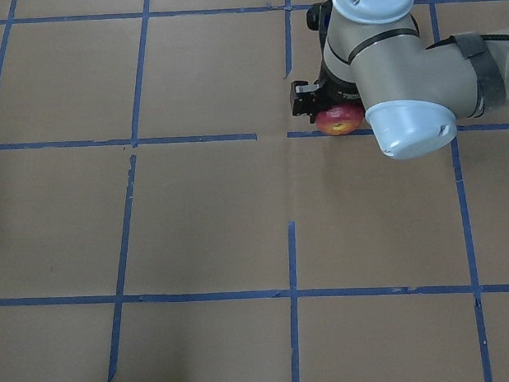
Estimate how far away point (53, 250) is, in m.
0.830
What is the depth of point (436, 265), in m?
0.793
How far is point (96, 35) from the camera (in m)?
0.986
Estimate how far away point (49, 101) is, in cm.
93.6
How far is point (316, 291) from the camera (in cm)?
78.2
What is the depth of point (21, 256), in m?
0.829
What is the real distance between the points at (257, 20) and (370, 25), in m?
0.453
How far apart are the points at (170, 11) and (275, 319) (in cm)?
54.5
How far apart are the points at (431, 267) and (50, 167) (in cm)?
58.4
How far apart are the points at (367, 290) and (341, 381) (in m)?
0.121
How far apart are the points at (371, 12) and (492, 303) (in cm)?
45.1
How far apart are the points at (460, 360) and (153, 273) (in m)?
0.425
